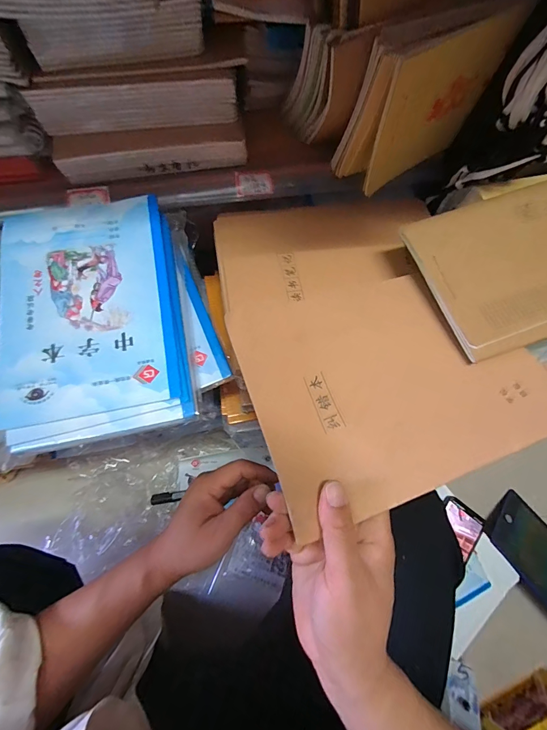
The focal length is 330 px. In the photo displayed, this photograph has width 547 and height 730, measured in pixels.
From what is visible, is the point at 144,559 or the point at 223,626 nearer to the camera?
the point at 144,559

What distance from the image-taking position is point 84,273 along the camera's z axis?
0.294m

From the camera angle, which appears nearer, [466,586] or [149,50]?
[149,50]

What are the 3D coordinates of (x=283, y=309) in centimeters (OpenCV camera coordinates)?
(0.9, -5.4, 31.7)

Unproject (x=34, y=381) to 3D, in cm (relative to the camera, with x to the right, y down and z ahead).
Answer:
(-19.0, 1.3, 26.6)

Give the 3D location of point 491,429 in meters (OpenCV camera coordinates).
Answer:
(0.175, 0.051, 0.272)

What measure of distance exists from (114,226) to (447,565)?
1.675ft

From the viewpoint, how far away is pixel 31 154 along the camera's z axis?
30.9cm

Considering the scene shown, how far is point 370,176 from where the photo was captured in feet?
1.088

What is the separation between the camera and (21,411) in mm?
259

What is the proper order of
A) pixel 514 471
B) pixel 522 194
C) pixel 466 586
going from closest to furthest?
pixel 522 194 → pixel 466 586 → pixel 514 471

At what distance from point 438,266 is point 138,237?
282 millimetres

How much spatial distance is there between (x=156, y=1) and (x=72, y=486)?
69.9cm

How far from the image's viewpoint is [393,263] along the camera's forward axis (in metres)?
0.353

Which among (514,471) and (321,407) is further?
(514,471)

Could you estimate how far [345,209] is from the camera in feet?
1.381

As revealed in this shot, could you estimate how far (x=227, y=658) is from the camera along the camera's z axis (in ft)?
1.906

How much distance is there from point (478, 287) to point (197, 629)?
2.197 ft

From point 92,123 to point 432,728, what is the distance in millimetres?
550

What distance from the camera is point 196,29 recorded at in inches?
10.56

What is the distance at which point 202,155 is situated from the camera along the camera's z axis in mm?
326

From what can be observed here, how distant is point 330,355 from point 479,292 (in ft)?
0.486

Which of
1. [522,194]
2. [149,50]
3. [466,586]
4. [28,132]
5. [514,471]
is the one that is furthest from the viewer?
[514,471]
